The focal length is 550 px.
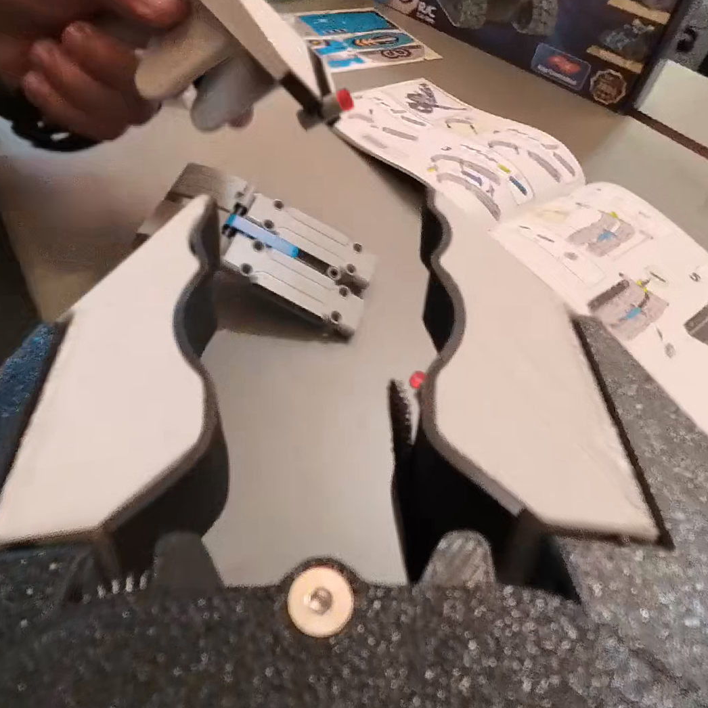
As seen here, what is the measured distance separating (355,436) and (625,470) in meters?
0.17

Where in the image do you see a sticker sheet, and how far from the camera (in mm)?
[352, 39], 489 mm

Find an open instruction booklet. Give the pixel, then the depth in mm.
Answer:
(592, 236), 329 mm

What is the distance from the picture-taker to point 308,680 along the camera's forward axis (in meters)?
0.05

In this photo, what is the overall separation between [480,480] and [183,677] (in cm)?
3.8

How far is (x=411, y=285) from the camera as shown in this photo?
0.30 metres

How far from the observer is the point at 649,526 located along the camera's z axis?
0.07 m

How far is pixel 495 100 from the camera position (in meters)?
0.45

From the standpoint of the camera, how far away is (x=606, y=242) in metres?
0.33

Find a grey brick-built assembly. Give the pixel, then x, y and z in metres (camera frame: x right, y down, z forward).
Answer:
(296, 264), at (-0.028, -0.046, 0.264)

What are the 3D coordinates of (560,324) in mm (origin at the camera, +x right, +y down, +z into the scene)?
(34, -6, 93)

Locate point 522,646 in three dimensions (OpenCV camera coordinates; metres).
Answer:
(0.015, 0.025, 0.055)

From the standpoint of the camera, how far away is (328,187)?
13.42 inches

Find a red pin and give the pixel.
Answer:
(417, 381)

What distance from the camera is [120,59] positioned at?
20.9 cm

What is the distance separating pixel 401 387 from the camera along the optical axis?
0.849 feet
